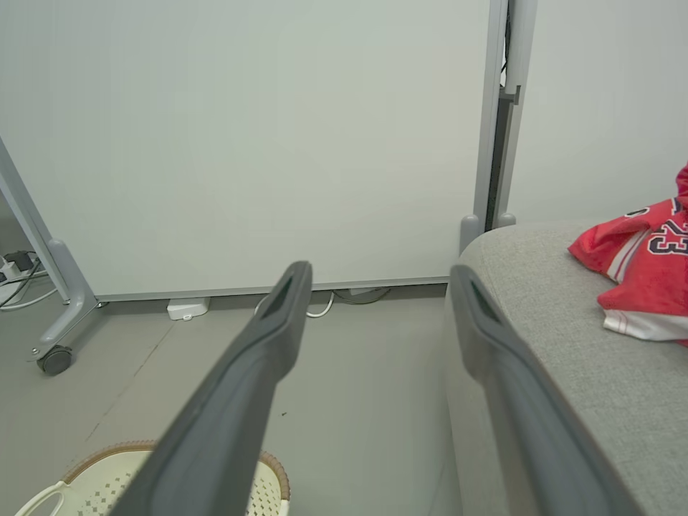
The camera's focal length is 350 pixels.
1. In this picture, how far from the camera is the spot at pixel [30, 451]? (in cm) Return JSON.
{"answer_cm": 65.3}
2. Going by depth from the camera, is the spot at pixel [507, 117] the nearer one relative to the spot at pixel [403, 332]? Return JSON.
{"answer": true}
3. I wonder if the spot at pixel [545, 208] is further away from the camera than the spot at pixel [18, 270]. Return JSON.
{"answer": false}
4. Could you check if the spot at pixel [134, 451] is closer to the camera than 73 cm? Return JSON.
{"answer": true}
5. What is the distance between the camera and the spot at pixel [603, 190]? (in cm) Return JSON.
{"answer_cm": 67.3}
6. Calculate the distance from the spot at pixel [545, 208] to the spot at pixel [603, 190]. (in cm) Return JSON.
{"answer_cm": 12.3}
